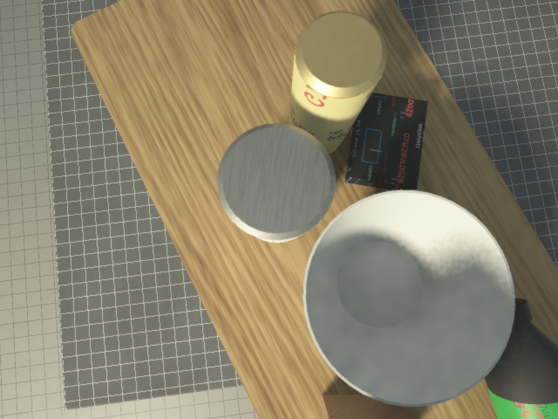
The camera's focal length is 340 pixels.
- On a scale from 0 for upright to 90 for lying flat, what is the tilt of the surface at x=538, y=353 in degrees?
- 59 deg
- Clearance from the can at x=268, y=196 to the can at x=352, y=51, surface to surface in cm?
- 1.5 centimetres
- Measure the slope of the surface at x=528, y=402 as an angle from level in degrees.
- 41 deg
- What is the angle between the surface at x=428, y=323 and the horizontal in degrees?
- 64 deg
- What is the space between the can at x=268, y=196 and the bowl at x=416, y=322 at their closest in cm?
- 0.7 centimetres
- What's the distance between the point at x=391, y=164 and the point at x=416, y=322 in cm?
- 13.8 centimetres
